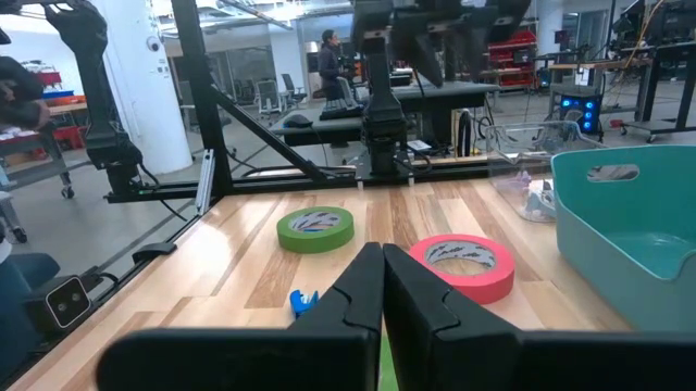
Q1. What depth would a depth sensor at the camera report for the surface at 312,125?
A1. 1163 mm

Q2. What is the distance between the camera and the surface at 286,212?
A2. 662 mm

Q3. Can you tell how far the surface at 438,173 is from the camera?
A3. 748 mm

